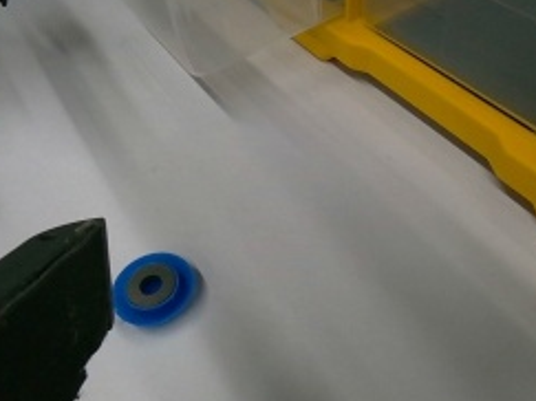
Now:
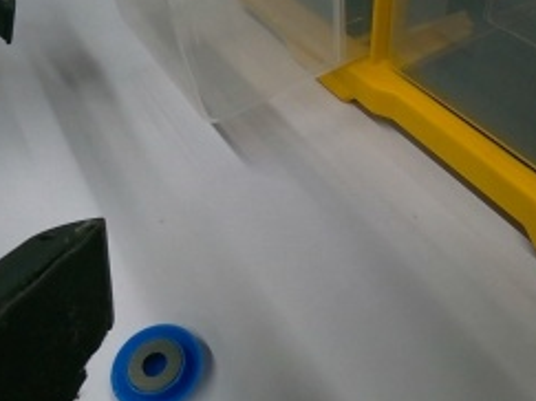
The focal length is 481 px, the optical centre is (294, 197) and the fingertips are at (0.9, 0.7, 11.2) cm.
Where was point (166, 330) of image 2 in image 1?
[163, 257]
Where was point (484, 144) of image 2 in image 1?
[450, 87]
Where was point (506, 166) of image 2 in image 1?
[469, 105]
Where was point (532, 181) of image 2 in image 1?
[492, 116]
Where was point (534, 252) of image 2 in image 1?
[497, 182]
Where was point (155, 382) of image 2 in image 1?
[151, 300]
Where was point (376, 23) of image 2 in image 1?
out of view
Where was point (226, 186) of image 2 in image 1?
[212, 136]
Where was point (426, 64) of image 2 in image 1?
[398, 21]
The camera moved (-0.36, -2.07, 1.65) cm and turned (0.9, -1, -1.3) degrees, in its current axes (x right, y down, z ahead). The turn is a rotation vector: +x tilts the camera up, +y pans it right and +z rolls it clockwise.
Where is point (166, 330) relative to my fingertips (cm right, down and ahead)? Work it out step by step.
Match in image 1: (163, 257)
Lens distortion: small
Corrected for the turn = (163, 257) rotated by (-0.9, 1, 1.3) degrees = (170, 262)
Shift in y = 262 − 330 = -68 px
Pixels from centre = 262 − 197 = 65 px
Depth = (focal length × move down − pixels from centre × move ahead) / shift = (481 × (-2.07) − 65 × 1.65) / (-68) = (-995.67 − 107.25) / (-68) = -1102.92 / (-68) = 16.2 cm
Right of the camera = (x − centre x) × depth / focal length = (166 − 294) × 16.2 / 481 = -4.3 cm
Down from the camera = (y − centre y) × depth / focal length = (330 − 197) × 16.2 / 481 = 4.5 cm
Offset = (right, down, depth) − fingertips = (-4.3, 4.5, 16.2) − (0.9, 0.7, 11.2) = (-5.2, 3.8, 5.0) cm
Between the fingers? no
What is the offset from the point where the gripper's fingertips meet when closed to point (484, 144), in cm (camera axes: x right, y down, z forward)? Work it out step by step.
Match in image 1: (450, 87)
Lens distortion: small
Corrected for the turn = (450, 87) rotated by (-0.9, 1, 1.3) degrees = (461, 98)
Shift in y = 98 − 144 = -46 px
Pixels from centre = 98 − 197 = -99 px
Depth = (focal length × move down − pixels from centre × move ahead) / shift = (481 × (-2.07) − (-99) × 1.65) / (-46) = (-995.67 − (-163.35)) / (-46) = -832.32 / (-46) = 18.1 cm
Right of the camera = (x − centre x) × depth / focal length = (484 − 294) × 18.1 / 481 = 7.1 cm
Down from the camera = (y − centre y) × depth / focal length = (144 − 197) × 18.1 / 481 = -2.0 cm
Offset = (right, down, depth) − fingertips = (7.1, -2.0, 18.1) − (0.9, 0.7, 11.2) = (6.2, -2.7, 6.9) cm
Between the fingers? no
